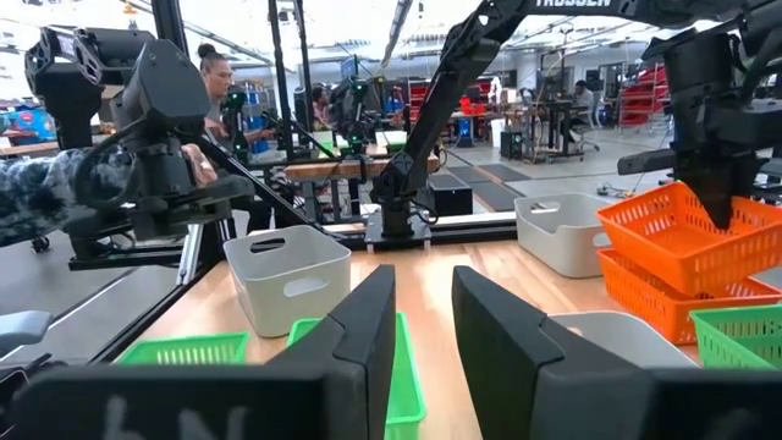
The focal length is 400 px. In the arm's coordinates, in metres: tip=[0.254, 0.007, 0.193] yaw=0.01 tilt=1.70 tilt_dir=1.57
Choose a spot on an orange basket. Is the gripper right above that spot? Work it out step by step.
Orange basket: at (699, 257)
Going straight down, the gripper lands: below the picture
Offset right in the picture ≈ 0.276 m
Offset up in the picture ≈ 0.251 m
Picture right, in the arm's axes = (cos(yaw), sin(yaw)) = (cos(0.01), sin(0.01)) = (1.000, 0.010)
Picture up, in the arm's axes = (-sin(yaw), cos(yaw)) = (-0.010, 1.000)
Move = offset right × picture right + offset up × picture up = 0.276 × (1.000, 0.010) + 0.251 × (-0.010, 1.000) = (0.273, 0.254) m
Goal = tip + move = (0.254, 0.007) + (0.273, 0.254) = (0.527, 0.261) m
Distance to move = √(0.273² + 0.254²) = 0.373 m
Lined up (within 0.02 m)? 0.373 ≥ 0.02, so no
